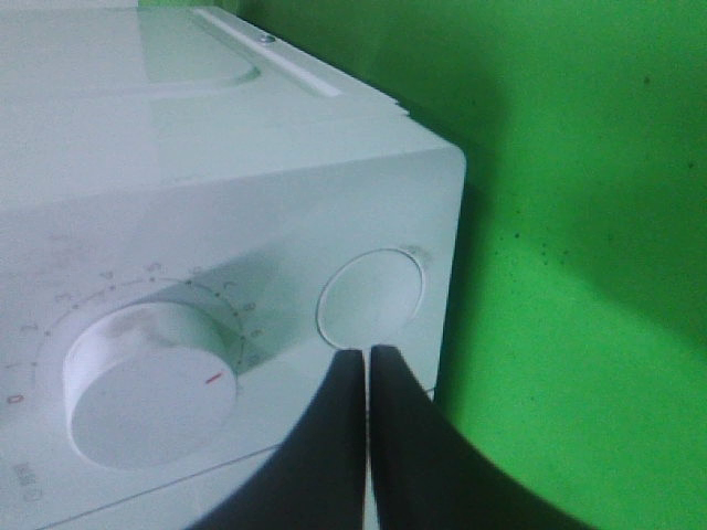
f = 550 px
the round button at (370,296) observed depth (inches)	6
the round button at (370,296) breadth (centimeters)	3
